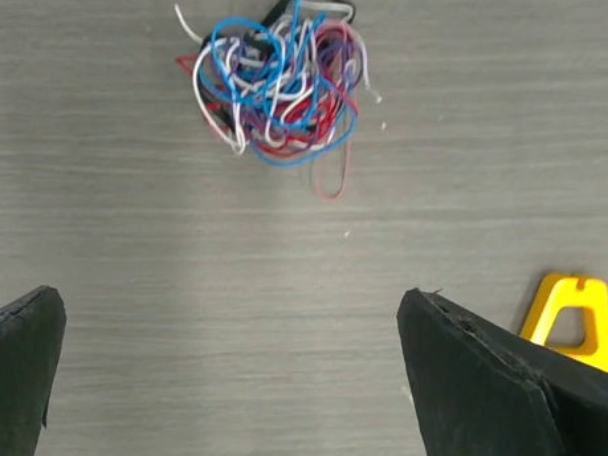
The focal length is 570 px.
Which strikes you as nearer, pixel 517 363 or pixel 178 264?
pixel 517 363

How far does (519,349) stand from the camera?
102 mm

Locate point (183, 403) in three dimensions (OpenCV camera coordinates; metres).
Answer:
(-0.084, 0.121, 0.390)

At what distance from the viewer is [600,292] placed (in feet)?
1.279

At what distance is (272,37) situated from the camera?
0.988 feet

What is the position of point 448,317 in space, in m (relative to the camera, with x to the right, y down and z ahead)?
(0.029, 0.018, 0.121)

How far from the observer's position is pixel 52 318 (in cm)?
13.3

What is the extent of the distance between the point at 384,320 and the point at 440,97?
151 mm

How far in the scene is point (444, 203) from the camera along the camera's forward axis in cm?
38.6

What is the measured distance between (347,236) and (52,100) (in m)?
0.209

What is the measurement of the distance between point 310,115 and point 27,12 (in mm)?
190

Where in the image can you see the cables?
(278,73)

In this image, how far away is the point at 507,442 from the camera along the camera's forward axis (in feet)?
0.309

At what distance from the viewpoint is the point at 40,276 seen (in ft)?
1.199

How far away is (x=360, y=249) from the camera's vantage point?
0.385 meters

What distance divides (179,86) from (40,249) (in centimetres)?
14.1

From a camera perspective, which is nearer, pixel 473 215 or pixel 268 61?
pixel 268 61

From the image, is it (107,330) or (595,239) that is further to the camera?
(595,239)
